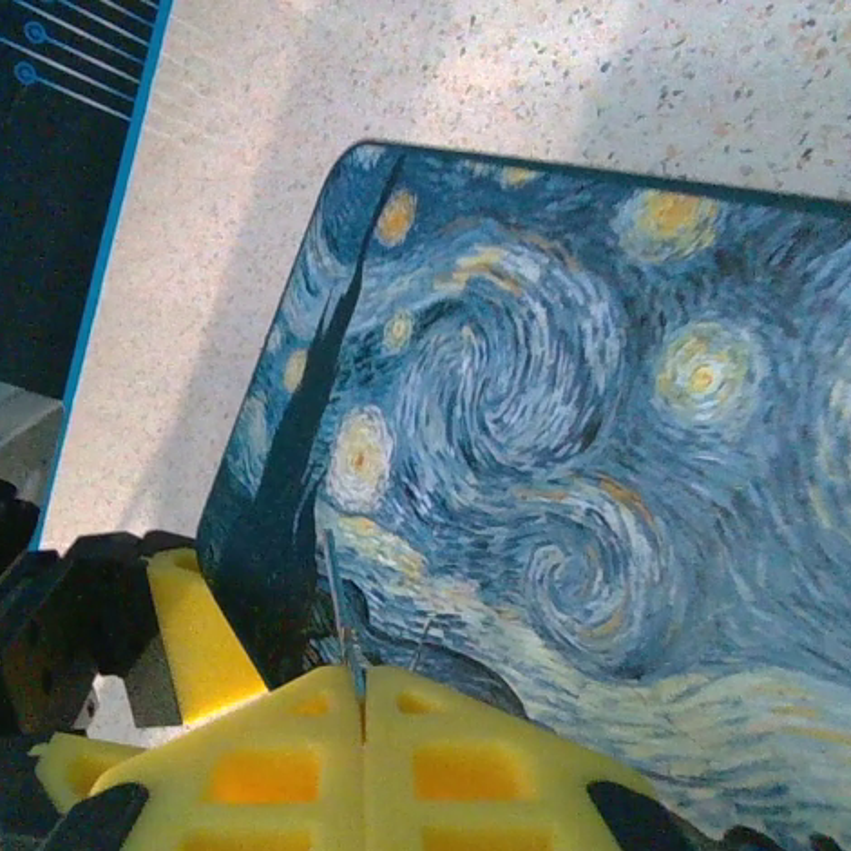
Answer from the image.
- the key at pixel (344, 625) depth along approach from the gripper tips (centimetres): 5
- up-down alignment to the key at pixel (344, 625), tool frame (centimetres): 3 down
